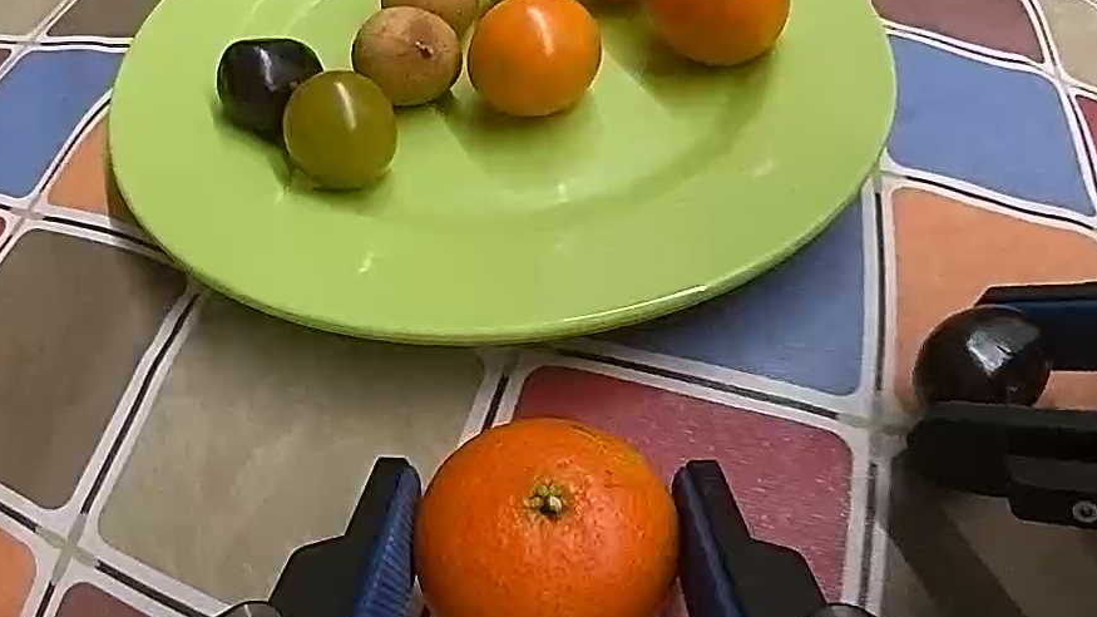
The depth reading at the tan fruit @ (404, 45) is 18 cm.
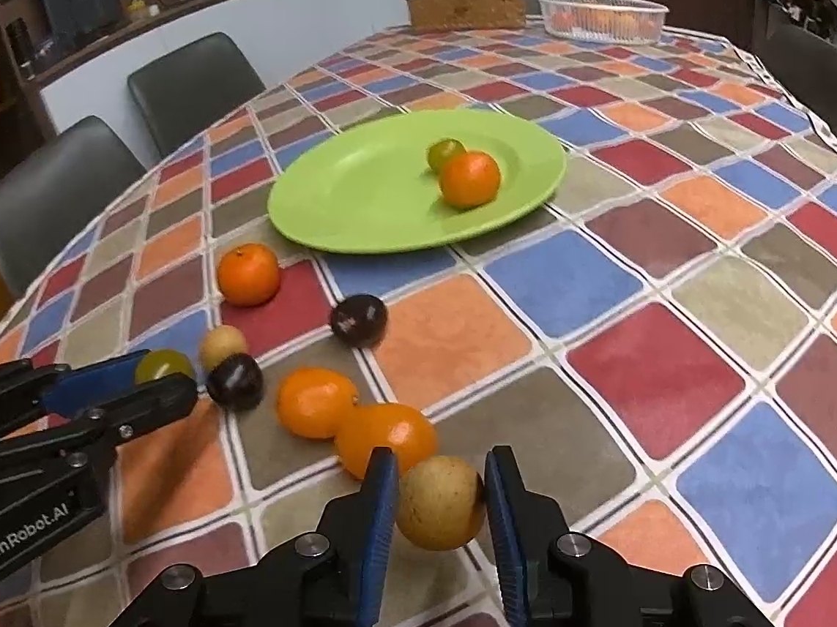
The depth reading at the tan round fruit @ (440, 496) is 12 cm.
